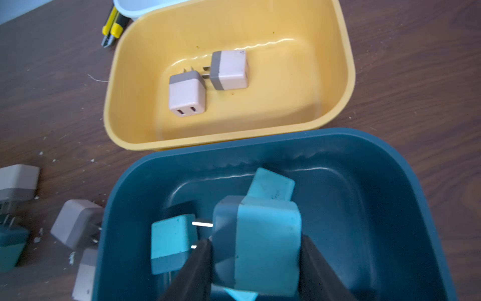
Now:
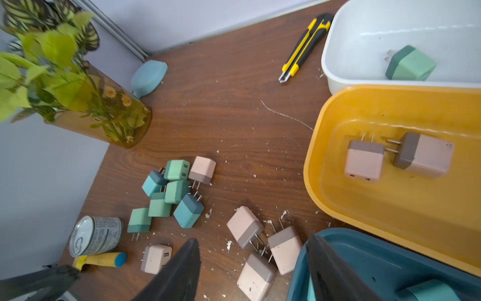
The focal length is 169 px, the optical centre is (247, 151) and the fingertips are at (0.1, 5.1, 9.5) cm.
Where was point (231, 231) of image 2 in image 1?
[57, 236]
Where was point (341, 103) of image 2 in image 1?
[147, 40]
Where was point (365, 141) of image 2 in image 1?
[182, 73]
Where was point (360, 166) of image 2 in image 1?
[180, 98]
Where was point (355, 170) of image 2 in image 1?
[177, 103]
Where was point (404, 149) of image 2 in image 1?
[212, 68]
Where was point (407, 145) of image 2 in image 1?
[213, 63]
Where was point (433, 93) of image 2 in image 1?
[208, 4]
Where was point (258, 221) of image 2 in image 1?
[96, 207]
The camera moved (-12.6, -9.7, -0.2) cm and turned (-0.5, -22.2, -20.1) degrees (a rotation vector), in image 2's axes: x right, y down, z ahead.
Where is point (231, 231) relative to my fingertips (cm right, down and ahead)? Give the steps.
In image 1: (57, 236)
Lens distortion: small
Corrected for the turn = (57, 236) rotated by (0.5, 22.2, 20.1) degrees = (153, 170)
Shift in x = 153 - 231 = -78 px
Pixels from centre = 153 - 247 = -94 px
Depth = (focal length * move right - pixels from centre * move ahead) / shift = (169 * (-12.6) - (-94) * (-0.2)) / (-78) = (-2129.4 - 18.8) / (-78) = -2148.2 / (-78) = 27.5 cm
Right of the camera: about -2.7 cm
Down from the camera: about 12.1 cm
From the fingertips = (right, down, depth) - fingertips = (-2.7, 12.1, 27.5) - (0.1, 5.1, 9.5) = (-2.8, 7.0, 18.0) cm
Between the fingers? no
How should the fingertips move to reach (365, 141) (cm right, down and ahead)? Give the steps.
In image 1: (182, 73)
Lens distortion: small
Corrected for the turn = (182, 73) rotated by (0.5, 22.2, 20.1) degrees = (278, 68)
Shift in x = 278 - 365 = -87 px
Pixels from centre = 278 - 247 = 31 px
Depth = (focal length * move right - pixels from centre * move ahead) / shift = (169 * (-12.6) - 31 * (-0.2)) / (-87) = (-2129.4 - (-6.2)) / (-87) = -2123.2 / (-87) = 24.4 cm
Right of the camera = (x - centre x) * depth / focal length = (365 - 247) * 24.4 / 169 = 17.0 cm
Down from the camera = (y - centre y) * depth / focal length = (141 - 151) * 24.4 / 169 = -1.4 cm
From the fingertips = (right, down, depth) - fingertips = (17.0, -1.4, 24.4) - (0.1, 5.1, 9.5) = (16.9, -6.5, 14.9) cm
Between the fingers? no
